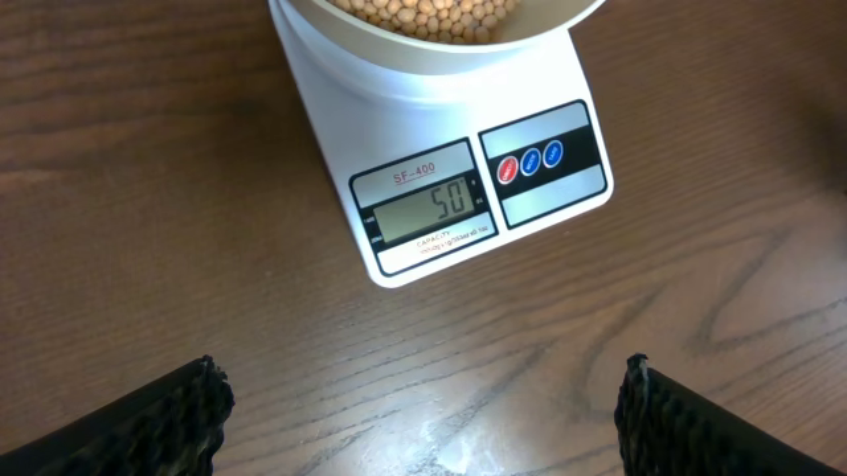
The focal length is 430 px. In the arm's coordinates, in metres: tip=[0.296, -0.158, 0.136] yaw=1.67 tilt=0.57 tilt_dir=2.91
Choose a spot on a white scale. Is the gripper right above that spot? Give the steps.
White scale: at (466, 158)
Going straight down, the gripper lands at: (371, 319)
Offset right in the picture ≈ 0.046 m
Offset up in the picture ≈ 0.087 m
Picture right, in the arm's axes = (cos(yaw), sin(yaw)) = (cos(1.67), sin(1.67)) = (-0.099, 0.995)
Picture up, in the arm's axes = (-sin(yaw), cos(yaw)) = (-0.995, -0.099)
Move = offset right * picture right + offset up * picture up = 0.046 * (-0.099, 0.995) + 0.087 * (-0.995, -0.099) = (-0.091, 0.037) m
New position = tip + move = (0.296, -0.158) + (-0.091, 0.037) = (0.205, -0.121) m
Distance to move = sqrt((-0.091)^2 + 0.037^2) = 0.098 m
Lined up (within 0.02 m)? 0.098 >= 0.02, so no
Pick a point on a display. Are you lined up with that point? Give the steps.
Display: at (433, 205)
Going straight down, the gripper lands at: (371, 319)
Offset right in the picture ≈ 0.029 m
Offset up in the picture ≈ 0.060 m
Picture right, in the arm's axes = (cos(yaw), sin(yaw)) = (cos(1.67), sin(1.67)) = (-0.099, 0.995)
Picture up, in the arm's axes = (-sin(yaw), cos(yaw)) = (-0.995, -0.099)
Move = offset right * picture right + offset up * picture up = 0.029 * (-0.099, 0.995) + 0.060 * (-0.995, -0.099) = (-0.063, 0.023) m
New position = tip + move = (0.296, -0.158) + (-0.063, 0.023) = (0.233, -0.135) m
Distance to move = sqrt((-0.063)^2 + 0.023^2) = 0.067 m
Lined up (within 0.02 m)? 0.067 >= 0.02, so no
